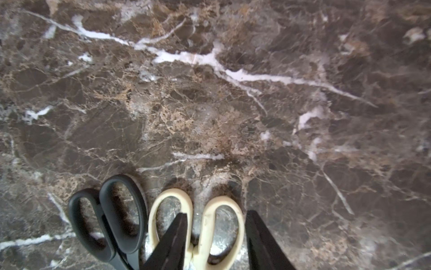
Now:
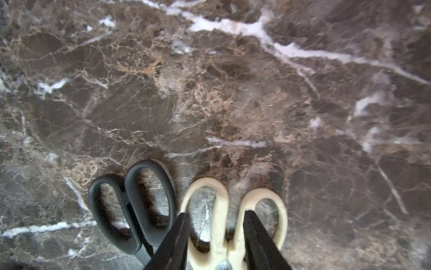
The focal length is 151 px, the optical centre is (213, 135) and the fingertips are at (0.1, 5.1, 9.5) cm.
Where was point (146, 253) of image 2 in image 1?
[120, 261]
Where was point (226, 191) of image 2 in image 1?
[191, 200]
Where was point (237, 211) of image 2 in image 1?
[201, 218]
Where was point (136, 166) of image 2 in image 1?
[110, 181]
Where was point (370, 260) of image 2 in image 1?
[324, 259]
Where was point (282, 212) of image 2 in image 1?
[239, 218]
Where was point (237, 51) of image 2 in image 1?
[195, 78]
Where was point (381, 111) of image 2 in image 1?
[322, 124]
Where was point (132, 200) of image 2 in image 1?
[106, 211]
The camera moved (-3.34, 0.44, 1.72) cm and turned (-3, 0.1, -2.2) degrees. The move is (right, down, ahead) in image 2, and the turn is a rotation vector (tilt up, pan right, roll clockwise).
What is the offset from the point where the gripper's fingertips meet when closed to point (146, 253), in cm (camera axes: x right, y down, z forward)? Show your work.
In image 1: (120, 261)
Lens distortion: small
Without the rotation = (120, 261) rotated by (3, -0.1, 2.2) degrees = (119, 245)
Parallax in x = 119 - 146 = -27 px
Pixels from centre = 119 - 213 = -94 px
Depth = (focal length * move right - pixels from centre * move ahead) / parallax = (151 * (-3.34) - (-94) * 1.72) / (-27) = (-504.34 - (-161.68)) / (-27) = -342.66 / (-27) = 12.7 cm
Right of the camera ~ -5.7 cm
Down from the camera ~ 9.3 cm
Offset = (right, down, depth) - fingertips = (-5.7, 9.3, 12.7) - (0.1, 5.1, 9.5) = (-5.8, 4.2, 3.2) cm
Would the fingertips close on that exact spot? no
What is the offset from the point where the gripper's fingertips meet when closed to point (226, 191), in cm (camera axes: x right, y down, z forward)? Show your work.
In image 1: (191, 200)
Lens distortion: small
Without the rotation = (191, 200) rotated by (3, -0.1, 2.2) degrees = (189, 190)
Parallax in x = 189 - 226 = -37 px
Pixels from centre = 189 - 213 = -24 px
Depth = (focal length * move right - pixels from centre * move ahead) / parallax = (151 * (-3.34) - (-24) * 1.72) / (-37) = (-504.34 - (-41.28)) / (-37) = -463.06 / (-37) = 12.5 cm
Right of the camera ~ 1.1 cm
Down from the camera ~ 4.3 cm
Offset = (right, down, depth) - fingertips = (1.1, 4.3, 12.5) - (0.1, 5.1, 9.5) = (1.0, -0.8, 3.0) cm
Would the fingertips close on that exact spot? no
